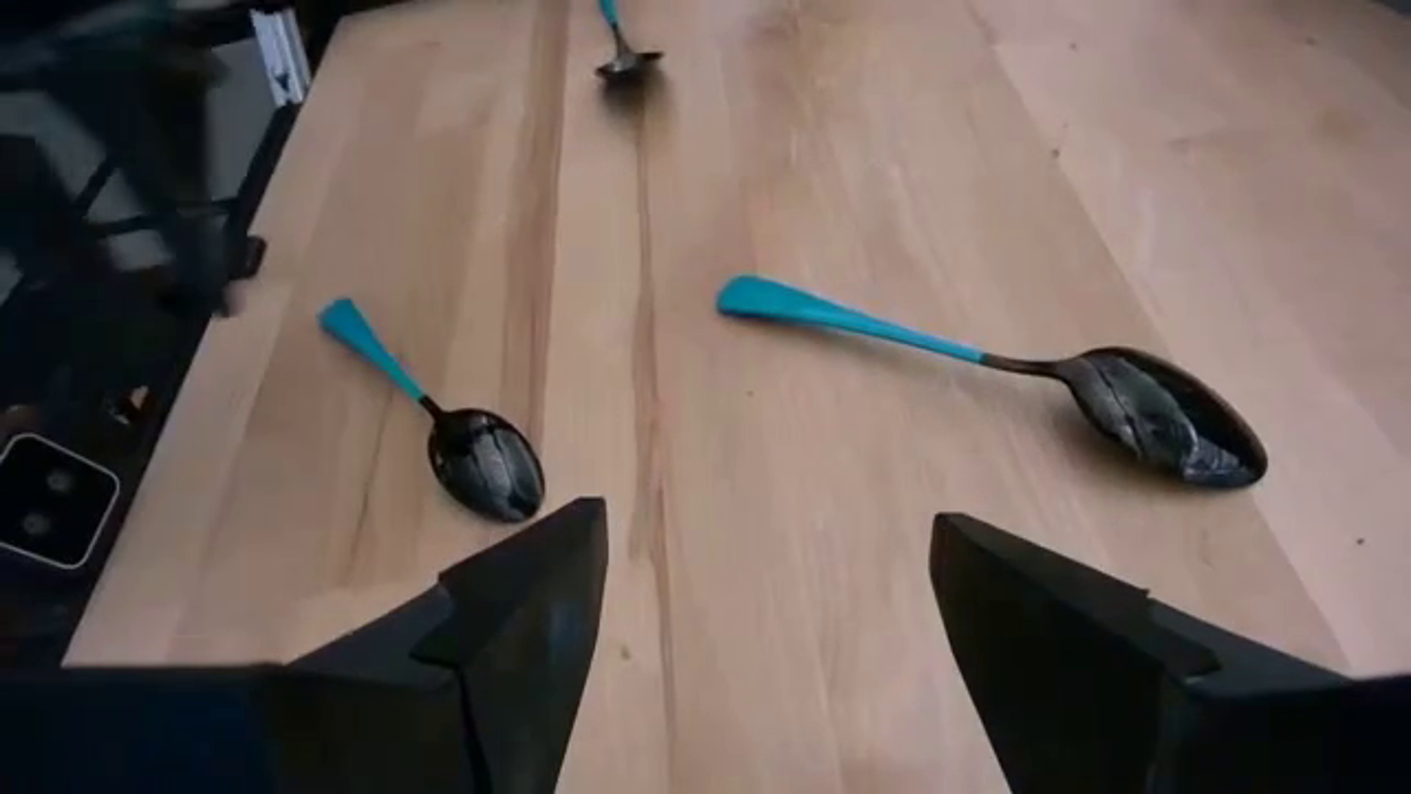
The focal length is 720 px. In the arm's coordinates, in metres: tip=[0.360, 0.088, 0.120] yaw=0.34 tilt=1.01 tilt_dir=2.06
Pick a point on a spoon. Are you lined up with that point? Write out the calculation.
Spoon: at (1149, 406)
Going straight down, the gripper lands at: (849, 711)
Gap right in the picture ≈ 0.105 m
Gap up in the picture ≈ 0.084 m
Picture right, in the arm's axes = (cos(yaw), sin(yaw)) = (cos(0.34), sin(0.34)) = (0.943, 0.333)
Picture up, in the arm's axes = (-sin(yaw), cos(yaw)) = (-0.333, 0.943)
Move = gap right × picture right + gap up × picture up = 0.105 × (0.943, 0.333) + 0.084 × (-0.333, 0.943) = (0.071, 0.114) m
Target = tip + move = (0.360, 0.088) + (0.071, 0.114) = (0.431, 0.202) m
Length of the move = √(0.071² + 0.114²) = 0.134 m
Lined up (within 0.02 m)? 0.134 ≥ 0.02, so no
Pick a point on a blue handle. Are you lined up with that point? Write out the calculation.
Blue handle: at (340, 318)
Going straight down, the gripper lands at: (849, 711)
Gap right in the picture ≈ -0.216 m
Gap up in the picture ≈ 0.179 m
Picture right, in the arm's axes = (cos(yaw), sin(yaw)) = (cos(0.34), sin(0.34)) = (0.943, 0.333)
Picture up, in the arm's axes = (-sin(yaw), cos(yaw)) = (-0.333, 0.943)
Move = gap right × picture right + gap up × picture up = -0.216 × (0.943, 0.333) + 0.179 × (-0.333, 0.943) = (-0.263, 0.097) m
Target = tip + move = (0.360, 0.088) + (-0.263, 0.097) = (0.097, 0.185) m
Length of the move = √((-0.263)² + 0.097²) = 0.280 m
Lined up (within 0.02 m)? 0.280 ≥ 0.02, so no
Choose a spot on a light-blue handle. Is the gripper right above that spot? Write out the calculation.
Light-blue handle: at (761, 298)
Going straight down, the gripper lands at: (849, 711)
Gap right in the picture ≈ -0.017 m
Gap up in the picture ≈ 0.156 m
Picture right, in the arm's axes = (cos(yaw), sin(yaw)) = (cos(0.34), sin(0.34)) = (0.943, 0.333)
Picture up, in the arm's axes = (-sin(yaw), cos(yaw)) = (-0.333, 0.943)
Move = gap right × picture right + gap up × picture up = -0.017 × (0.943, 0.333) + 0.156 × (-0.333, 0.943) = (-0.068, 0.141) m
Target = tip + move = (0.360, 0.088) + (-0.068, 0.141) = (0.292, 0.229) m
Length of the move = √((-0.068)² + 0.141²) = 0.157 m
Lined up (within 0.02 m)? 0.157 ≥ 0.02, so no
